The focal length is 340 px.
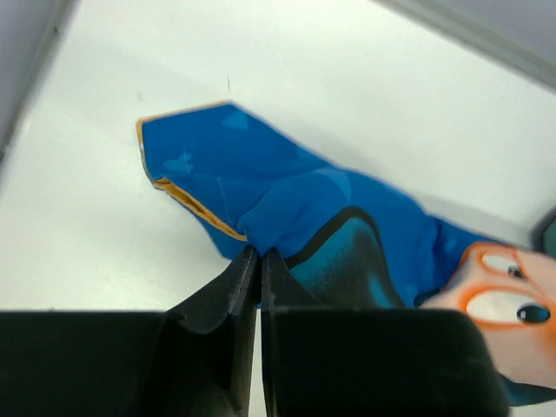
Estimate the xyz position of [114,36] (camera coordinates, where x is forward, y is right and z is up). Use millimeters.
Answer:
(397, -189, 210)

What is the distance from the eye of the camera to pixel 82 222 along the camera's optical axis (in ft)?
1.277

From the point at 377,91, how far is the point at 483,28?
192 mm

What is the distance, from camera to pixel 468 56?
0.486 metres

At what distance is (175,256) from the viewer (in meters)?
0.408

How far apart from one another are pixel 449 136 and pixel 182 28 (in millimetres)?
386

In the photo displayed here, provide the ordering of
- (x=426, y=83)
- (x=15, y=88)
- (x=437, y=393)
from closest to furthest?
(x=437, y=393), (x=15, y=88), (x=426, y=83)

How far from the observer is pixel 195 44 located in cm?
41.4

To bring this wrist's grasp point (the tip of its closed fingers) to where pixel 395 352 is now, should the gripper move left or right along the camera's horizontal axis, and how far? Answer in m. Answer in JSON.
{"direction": "right", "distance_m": 0.017}

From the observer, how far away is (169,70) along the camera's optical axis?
0.408m

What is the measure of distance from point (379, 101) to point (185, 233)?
30.9 centimetres

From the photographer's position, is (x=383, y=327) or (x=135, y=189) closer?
(x=383, y=327)

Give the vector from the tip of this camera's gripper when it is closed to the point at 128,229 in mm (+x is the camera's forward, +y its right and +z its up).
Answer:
(249, -166, -2)

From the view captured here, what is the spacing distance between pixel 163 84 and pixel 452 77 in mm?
396

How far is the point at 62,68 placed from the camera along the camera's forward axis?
387 mm

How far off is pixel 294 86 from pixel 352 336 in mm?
441

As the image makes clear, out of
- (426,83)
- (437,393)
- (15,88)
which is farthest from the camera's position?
(426,83)

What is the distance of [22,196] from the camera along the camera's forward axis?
1.242 ft

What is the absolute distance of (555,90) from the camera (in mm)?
515

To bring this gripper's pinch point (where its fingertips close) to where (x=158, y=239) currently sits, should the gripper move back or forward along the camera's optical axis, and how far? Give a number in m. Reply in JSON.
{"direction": "forward", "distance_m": 0.255}

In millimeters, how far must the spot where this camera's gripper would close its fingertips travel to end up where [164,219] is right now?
286

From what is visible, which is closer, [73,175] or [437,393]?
[437,393]

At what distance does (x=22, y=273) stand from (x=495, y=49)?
69.4 cm

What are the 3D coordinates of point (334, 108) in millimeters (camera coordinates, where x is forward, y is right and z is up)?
(446, 79, 139)

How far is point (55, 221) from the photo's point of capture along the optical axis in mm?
384

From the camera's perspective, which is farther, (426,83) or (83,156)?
(426,83)

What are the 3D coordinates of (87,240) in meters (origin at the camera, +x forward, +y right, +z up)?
(0.390, -0.216, -0.030)
